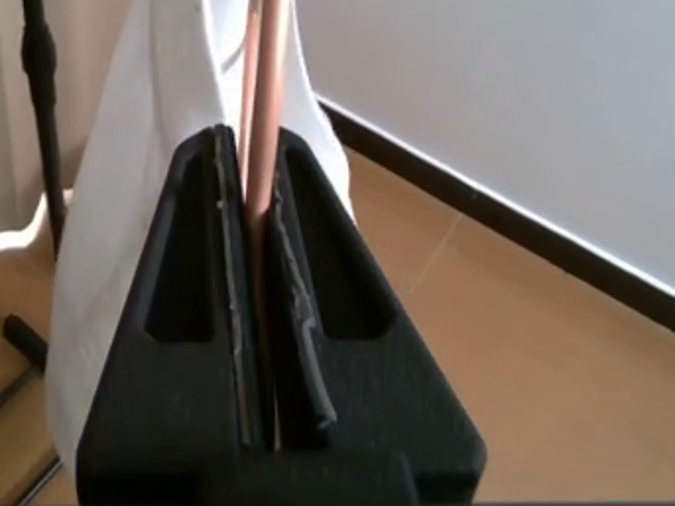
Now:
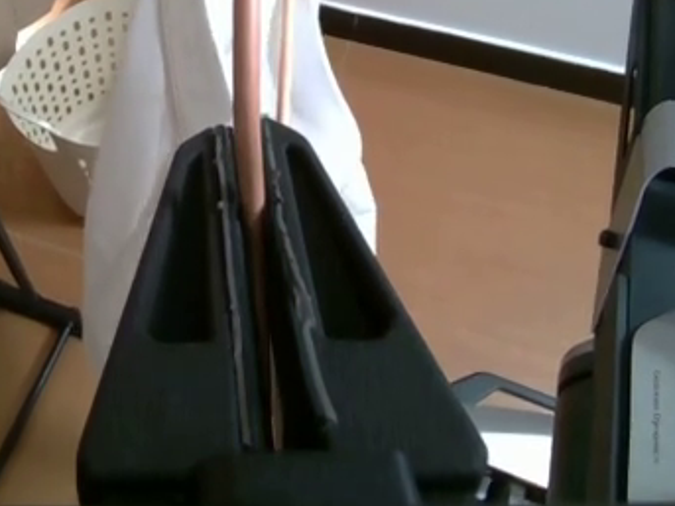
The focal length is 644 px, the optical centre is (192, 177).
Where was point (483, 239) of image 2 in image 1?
[551, 480]
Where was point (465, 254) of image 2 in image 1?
[527, 491]
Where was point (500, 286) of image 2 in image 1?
out of view
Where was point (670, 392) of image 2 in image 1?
out of view
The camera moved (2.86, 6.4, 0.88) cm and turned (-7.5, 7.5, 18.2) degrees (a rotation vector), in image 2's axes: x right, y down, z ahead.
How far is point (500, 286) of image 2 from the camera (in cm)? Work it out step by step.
Same point in image 1: out of view, so can't triangulate
Depth: about 121.8 cm
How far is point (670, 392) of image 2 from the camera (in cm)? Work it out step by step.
Same point in image 1: out of view, so can't triangulate
Depth: about 28.1 cm
